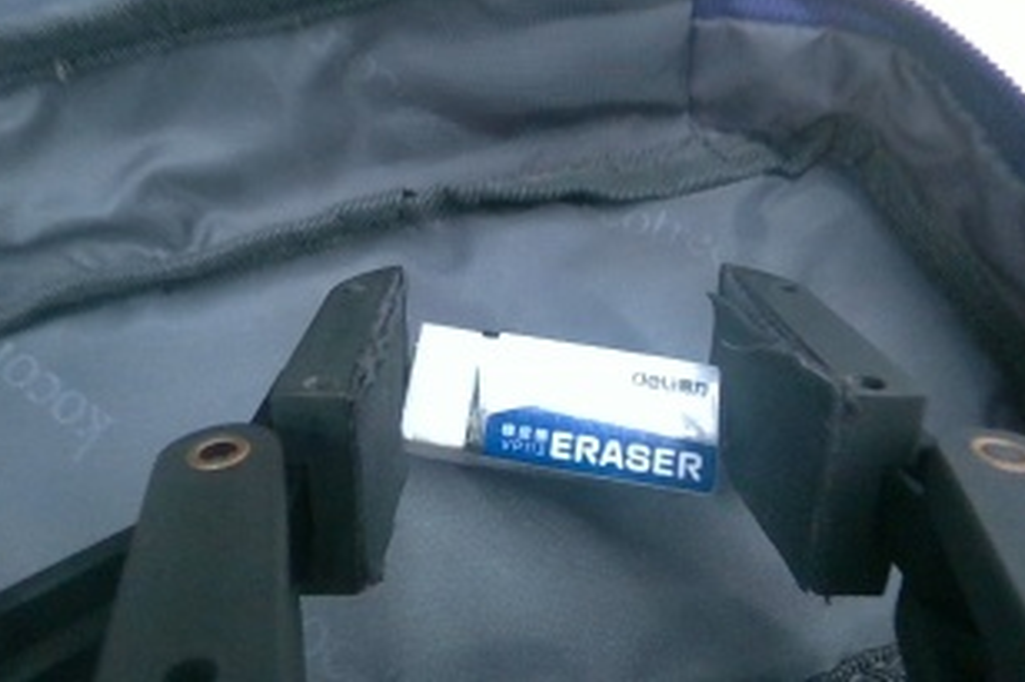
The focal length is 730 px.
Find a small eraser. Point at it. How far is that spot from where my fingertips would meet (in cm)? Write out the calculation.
Where the fingertips would meet: pixel (555, 324), depth ≈ 11.2 cm
Small eraser: pixel (520, 400), depth ≈ 8.8 cm
Ahead = object depth - fingertip depth = 8.8 - 11.2 = -2.4 cm
Right of the fingertips ≈ -0.6 cm
Down from the fingertips ≈ 0.8 cm
Total distance = sqrt(ahead^2 + right^2 + down^2) = sqrt((-2.4)^2 + (-0.6)^2 + 0.8^2) = 2.6 cm
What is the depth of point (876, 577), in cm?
7.2
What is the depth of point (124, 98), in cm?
12.4
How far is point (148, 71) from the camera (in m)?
0.123
